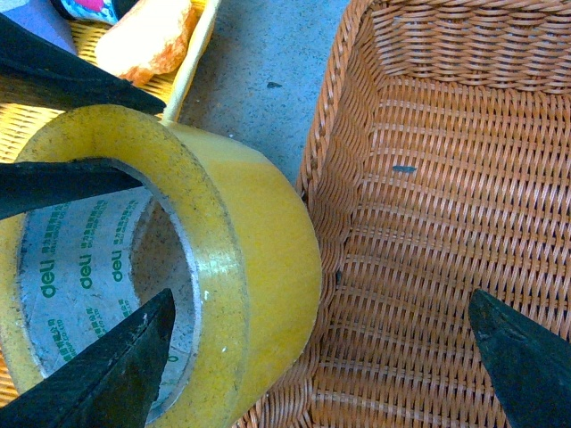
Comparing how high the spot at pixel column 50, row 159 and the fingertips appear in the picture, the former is higher.
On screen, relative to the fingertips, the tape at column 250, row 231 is higher.
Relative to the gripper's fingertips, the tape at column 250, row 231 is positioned 0.017 m left, 0.022 m up and 0.000 m back.
